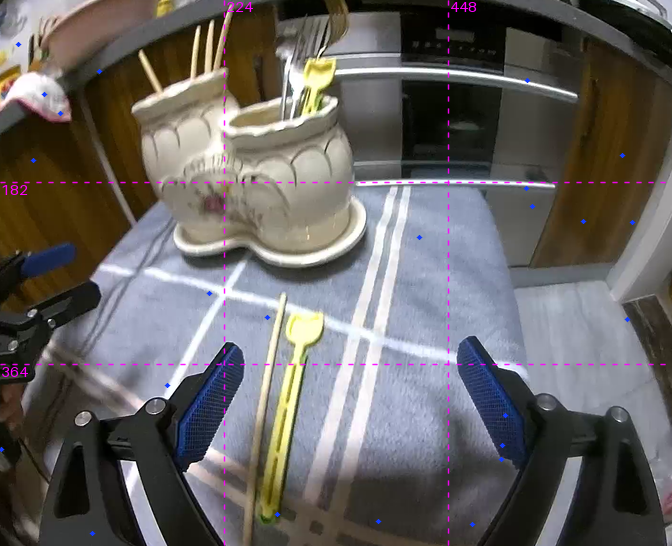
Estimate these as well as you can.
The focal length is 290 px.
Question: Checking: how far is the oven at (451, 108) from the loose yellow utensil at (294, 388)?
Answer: The segment joining the oven at (451, 108) and the loose yellow utensil at (294, 388) has a length of 50.7 centimeters.

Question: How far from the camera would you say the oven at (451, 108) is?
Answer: The depth at the oven at (451, 108) is 43.4 centimeters.

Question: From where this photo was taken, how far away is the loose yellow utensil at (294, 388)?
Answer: The range from the camera to the loose yellow utensil at (294, 388) is 15.8 centimeters.

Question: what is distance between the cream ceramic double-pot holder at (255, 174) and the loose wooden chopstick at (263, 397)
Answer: The estimated distance from the loose wooden chopstick at (263, 397) to the cream ceramic double-pot holder at (255, 174) is 13.3 centimeters.

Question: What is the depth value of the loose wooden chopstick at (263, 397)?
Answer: As far as I can tell, the loose wooden chopstick at (263, 397) is 15.9 centimeters from the camera.

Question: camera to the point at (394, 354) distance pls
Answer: Along the camera's viewing axis, the point at (394, 354) is 17.3 centimeters out.

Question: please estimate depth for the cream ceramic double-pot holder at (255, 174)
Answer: The distance between the lens and the cream ceramic double-pot holder at (255, 174) is 16.5 centimeters.

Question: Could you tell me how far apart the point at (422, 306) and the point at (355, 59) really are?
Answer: A straight line from the point at (422, 306) to the point at (355, 59) would be 41.9 centimeters long.

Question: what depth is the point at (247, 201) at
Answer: The depth at the point at (247, 201) is 18.0 centimeters.

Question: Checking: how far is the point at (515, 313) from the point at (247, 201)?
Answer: The actual distance between the point at (515, 313) and the point at (247, 201) is close to 20.2 centimeters.

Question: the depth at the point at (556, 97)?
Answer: The point at (556, 97) is at a depth of 34.2 centimeters.

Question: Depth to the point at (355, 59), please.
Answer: The point at (355, 59) lies at roughly 38.7 centimeters from the camera.

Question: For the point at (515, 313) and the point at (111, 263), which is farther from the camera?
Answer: Given the point at (515, 313) and the point at (111, 263), the farther one from the lens is the point at (111, 263).

